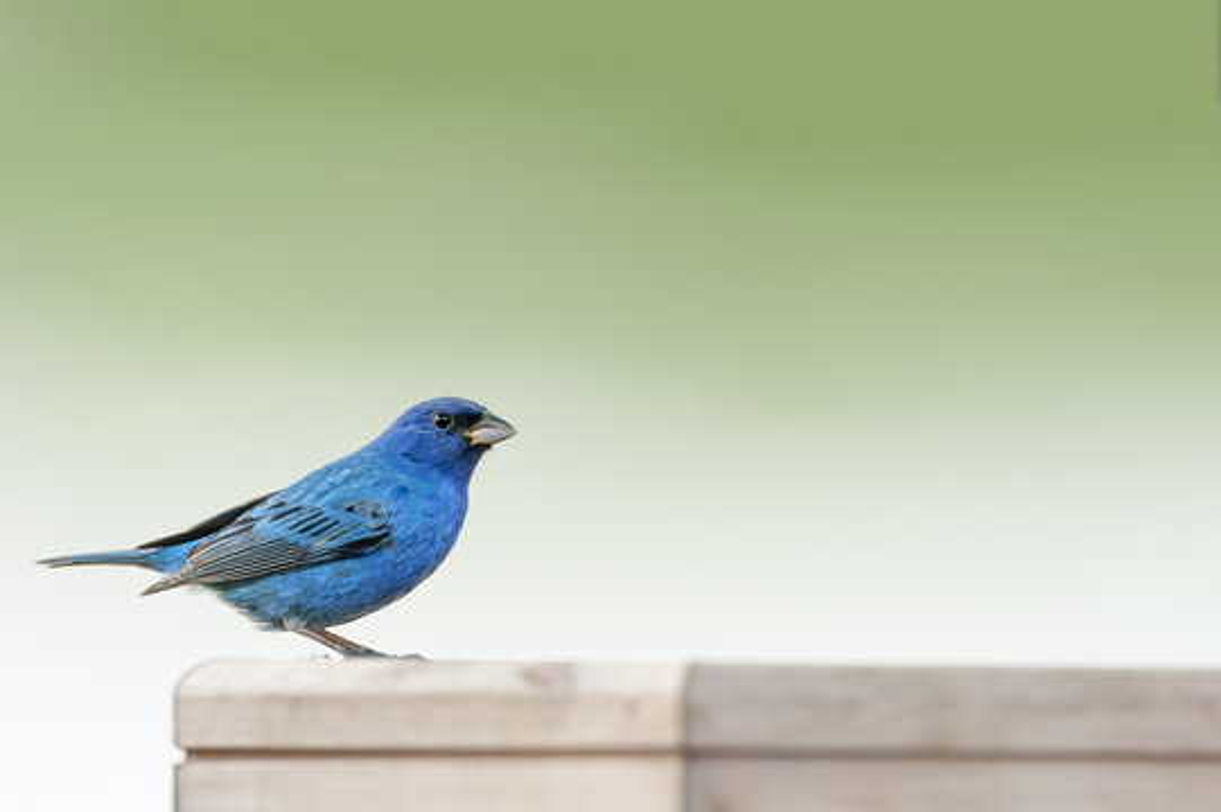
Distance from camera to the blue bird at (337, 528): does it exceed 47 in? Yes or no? No.
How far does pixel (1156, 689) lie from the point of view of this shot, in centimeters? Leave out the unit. 53.6
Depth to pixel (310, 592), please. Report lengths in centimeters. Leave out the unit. 72.7
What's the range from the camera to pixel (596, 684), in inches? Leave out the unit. 21.5
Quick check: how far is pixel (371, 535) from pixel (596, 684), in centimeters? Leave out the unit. 18.9
